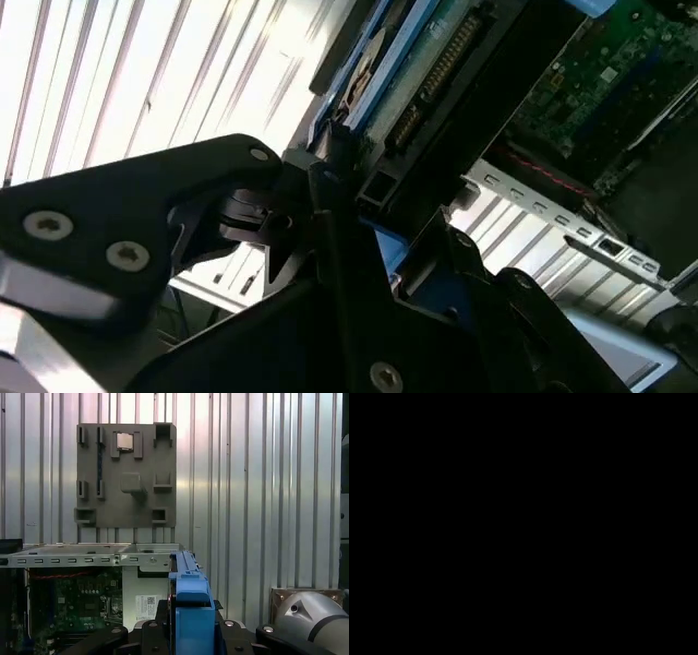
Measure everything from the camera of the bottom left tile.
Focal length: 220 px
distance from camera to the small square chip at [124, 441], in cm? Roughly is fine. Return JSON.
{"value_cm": 44}

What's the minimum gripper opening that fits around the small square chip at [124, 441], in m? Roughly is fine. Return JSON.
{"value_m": 0.03}

